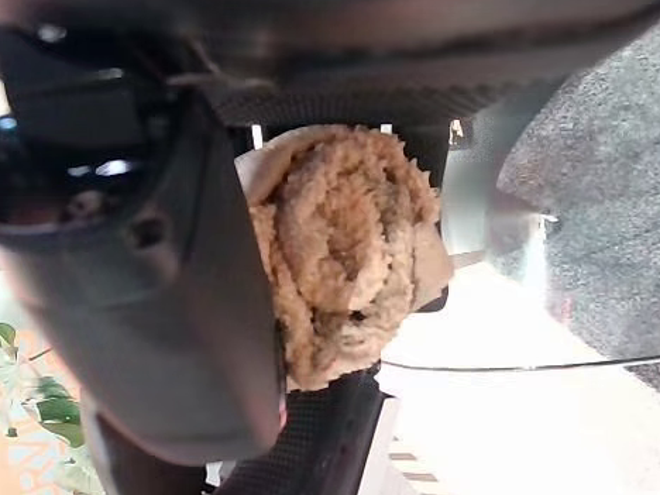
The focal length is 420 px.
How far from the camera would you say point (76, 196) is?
0.172 feet

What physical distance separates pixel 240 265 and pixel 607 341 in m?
0.65

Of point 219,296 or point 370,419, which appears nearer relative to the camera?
point 219,296

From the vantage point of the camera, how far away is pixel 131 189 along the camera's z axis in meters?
0.05

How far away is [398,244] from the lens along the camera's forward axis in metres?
0.10

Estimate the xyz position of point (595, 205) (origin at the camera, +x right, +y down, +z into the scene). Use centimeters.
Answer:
(34.3, -5.6, 57.2)

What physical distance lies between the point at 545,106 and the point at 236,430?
0.67m

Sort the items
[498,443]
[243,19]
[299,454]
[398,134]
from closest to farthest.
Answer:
[243,19] → [398,134] → [299,454] → [498,443]

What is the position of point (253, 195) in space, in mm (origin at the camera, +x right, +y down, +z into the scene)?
(-16, -11, 87)

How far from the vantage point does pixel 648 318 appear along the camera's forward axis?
53.4 centimetres

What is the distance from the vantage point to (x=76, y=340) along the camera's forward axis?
0.06 m

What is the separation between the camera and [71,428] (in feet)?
2.96

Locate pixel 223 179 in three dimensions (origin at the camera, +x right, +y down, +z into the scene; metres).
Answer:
(-0.015, -0.010, 0.060)

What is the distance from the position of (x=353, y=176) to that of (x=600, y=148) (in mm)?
591

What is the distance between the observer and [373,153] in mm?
95

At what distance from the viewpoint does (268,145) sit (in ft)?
0.30

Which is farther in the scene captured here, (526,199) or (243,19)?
(526,199)

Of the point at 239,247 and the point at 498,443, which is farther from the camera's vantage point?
the point at 498,443

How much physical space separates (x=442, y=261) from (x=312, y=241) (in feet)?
0.12

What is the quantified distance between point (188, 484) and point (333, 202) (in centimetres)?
15.6

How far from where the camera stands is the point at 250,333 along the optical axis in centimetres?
7.1

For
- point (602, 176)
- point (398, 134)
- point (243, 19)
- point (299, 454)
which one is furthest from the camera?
point (602, 176)

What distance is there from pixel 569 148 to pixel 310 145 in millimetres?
613
